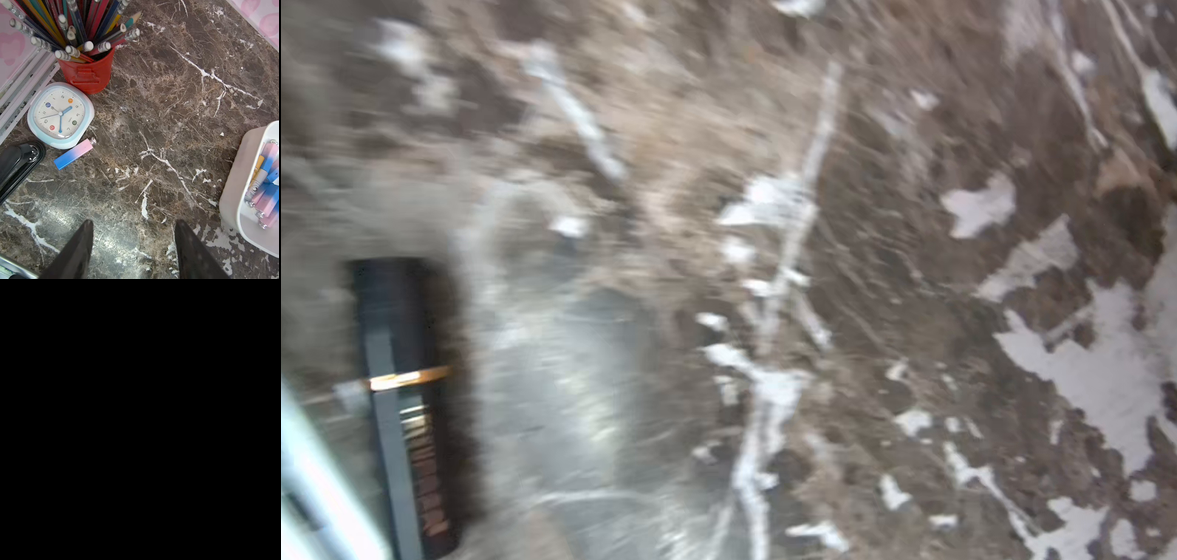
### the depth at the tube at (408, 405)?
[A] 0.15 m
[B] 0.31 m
A

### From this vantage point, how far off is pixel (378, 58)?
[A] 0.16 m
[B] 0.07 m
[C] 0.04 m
A

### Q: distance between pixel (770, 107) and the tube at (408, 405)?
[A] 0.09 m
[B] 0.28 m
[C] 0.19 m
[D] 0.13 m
D

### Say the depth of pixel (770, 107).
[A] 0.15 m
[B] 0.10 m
A

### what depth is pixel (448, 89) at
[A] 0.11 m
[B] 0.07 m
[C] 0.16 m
C

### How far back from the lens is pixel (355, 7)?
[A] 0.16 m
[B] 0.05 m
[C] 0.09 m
A

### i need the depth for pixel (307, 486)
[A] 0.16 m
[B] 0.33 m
A

